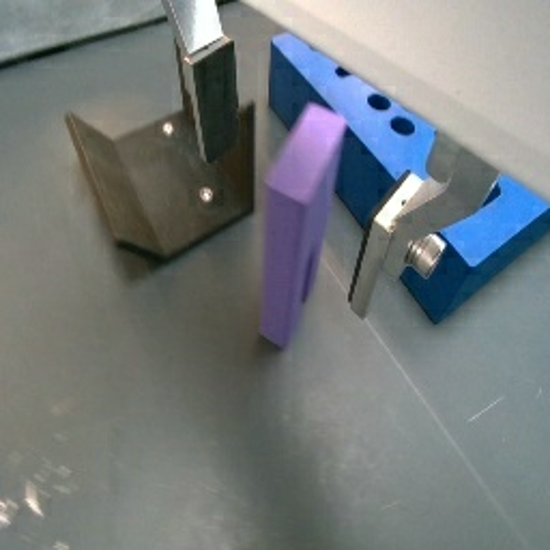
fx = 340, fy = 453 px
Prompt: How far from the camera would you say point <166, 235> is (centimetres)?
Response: 25.1 cm.

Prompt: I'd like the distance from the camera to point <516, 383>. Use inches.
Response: 8.4 in.

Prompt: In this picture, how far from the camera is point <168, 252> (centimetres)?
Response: 24.3 cm.

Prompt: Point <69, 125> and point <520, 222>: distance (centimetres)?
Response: 32.4 cm.

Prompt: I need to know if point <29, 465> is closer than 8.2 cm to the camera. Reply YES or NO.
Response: NO.

